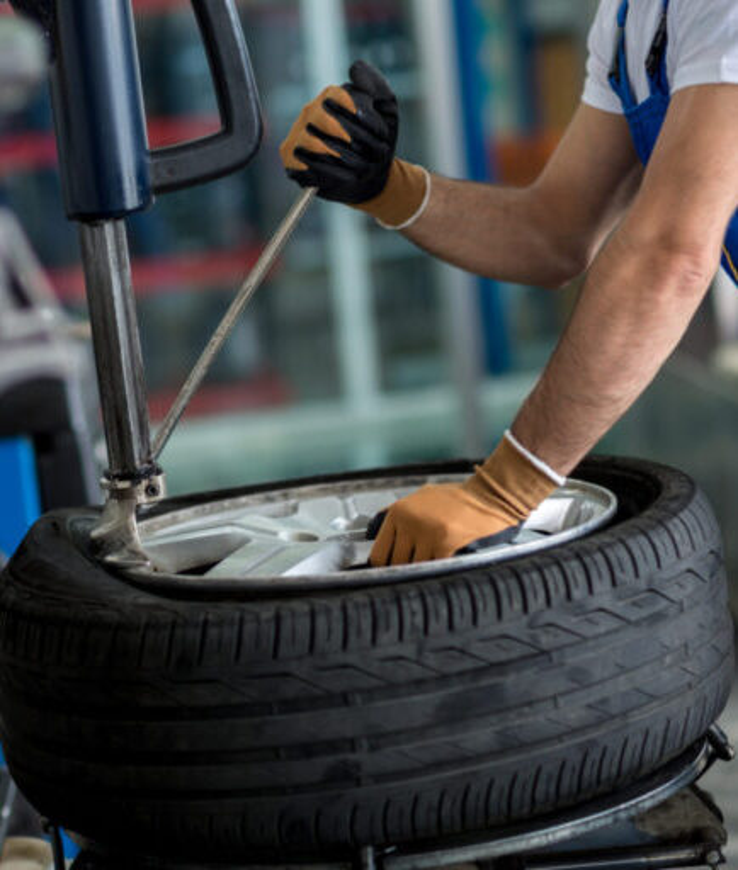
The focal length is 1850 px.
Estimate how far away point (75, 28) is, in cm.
148.9
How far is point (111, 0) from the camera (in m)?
1.498
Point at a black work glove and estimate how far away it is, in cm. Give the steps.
Position in the image: (346, 138)
Edges: (318, 194), (378, 72)
Size in pixels = √((378 - 318)² + (194 - 72)²) = 136 px
Actual size ≈ 15.2 cm
Distance from the camera = focal length × actual size / size in pixels = 1850 × 15.2 / 136 = 206.8 cm
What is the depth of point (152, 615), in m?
1.458
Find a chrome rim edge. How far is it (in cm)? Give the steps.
Position in the image: (335, 536)
Edges: (145, 549), (614, 512)
Size in pixels = √((614 - 145)² + (549 - 512)²) = 470 px
Actual size ≈ 45.8 cm
Distance from the camera = focal length × actual size / size in pixels = 1850 × 45.8 / 470 = 180.3 cm
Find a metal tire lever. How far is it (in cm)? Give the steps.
Position in the image: (233, 316)
Edges: (155, 459), (312, 187)
Size in pixels = √((312 - 155)² + (459 - 187)²) = 314 px
Actual size ≈ 28.8 cm
Distance from the camera = focal length × actual size / size in pixels = 1850 × 28.8 / 314 = 169.7 cm
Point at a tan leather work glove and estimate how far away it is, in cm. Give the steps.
Position in the image: (465, 508)
Edges: (369, 556), (550, 469)
Size in pixels = √((550 - 369)² + (556 - 469)²) = 201 px
Actual size ≈ 18.2 cm
Distance from the camera = focal length × actual size / size in pixels = 1850 × 18.2 / 201 = 167.5 cm
